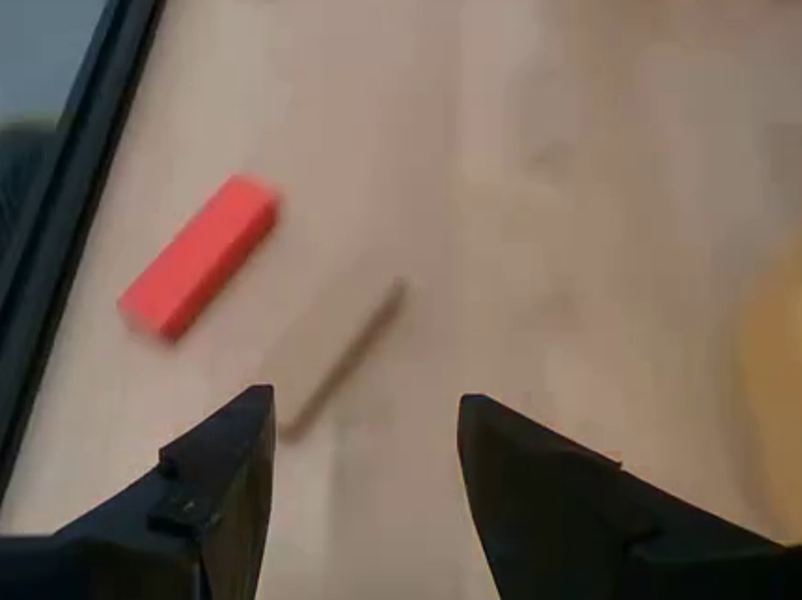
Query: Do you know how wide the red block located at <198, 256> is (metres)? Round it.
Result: 0.03 metres.
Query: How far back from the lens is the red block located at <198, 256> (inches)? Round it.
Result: 9 inches.
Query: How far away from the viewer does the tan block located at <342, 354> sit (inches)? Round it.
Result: 9 inches.
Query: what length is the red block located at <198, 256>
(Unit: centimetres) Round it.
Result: 8 centimetres.
